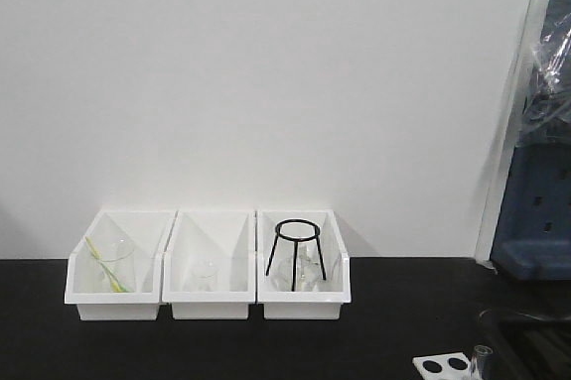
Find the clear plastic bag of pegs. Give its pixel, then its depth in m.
(546, 118), 0.820 m
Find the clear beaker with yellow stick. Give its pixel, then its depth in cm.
(117, 265), 98.9 cm
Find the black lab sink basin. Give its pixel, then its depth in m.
(508, 341), 0.433 m
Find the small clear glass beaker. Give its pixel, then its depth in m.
(205, 271), 0.972 m
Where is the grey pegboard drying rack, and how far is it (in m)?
(532, 239), 0.984 m
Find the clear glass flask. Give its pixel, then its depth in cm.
(308, 280), 91.0 cm
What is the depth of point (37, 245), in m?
1.030
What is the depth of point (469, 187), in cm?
98.1
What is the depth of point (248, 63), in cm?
87.5
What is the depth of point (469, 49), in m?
0.871
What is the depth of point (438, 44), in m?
0.869
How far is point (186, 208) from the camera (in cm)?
98.5
